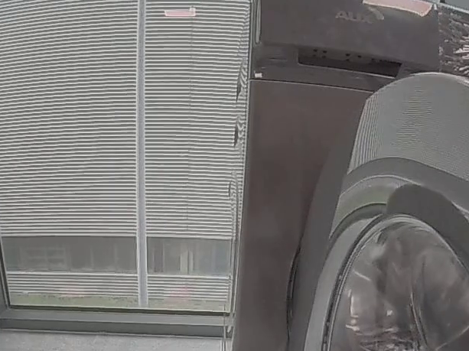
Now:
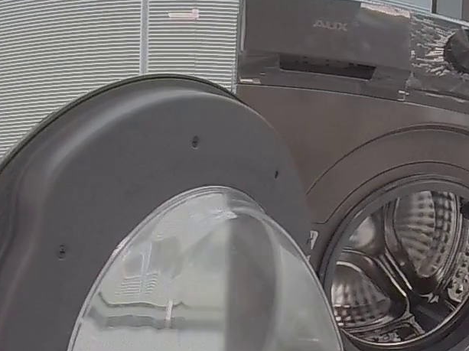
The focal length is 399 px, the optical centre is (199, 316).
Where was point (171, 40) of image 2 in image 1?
[168, 40]
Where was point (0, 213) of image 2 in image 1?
moved
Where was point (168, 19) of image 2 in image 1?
[165, 19]
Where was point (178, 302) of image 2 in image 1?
moved
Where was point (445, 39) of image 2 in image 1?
out of view
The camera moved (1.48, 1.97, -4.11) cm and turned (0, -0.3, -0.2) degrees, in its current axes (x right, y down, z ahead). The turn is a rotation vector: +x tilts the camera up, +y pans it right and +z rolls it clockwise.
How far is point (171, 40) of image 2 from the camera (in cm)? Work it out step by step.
Match in image 1: (168, 40)
Lens distortion: too large to triangulate
Estimated depth ≈ 103.4 cm
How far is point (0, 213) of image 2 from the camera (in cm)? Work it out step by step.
Match in image 1: it moved, so can't triangulate
Estimated depth ≈ 20.6 cm
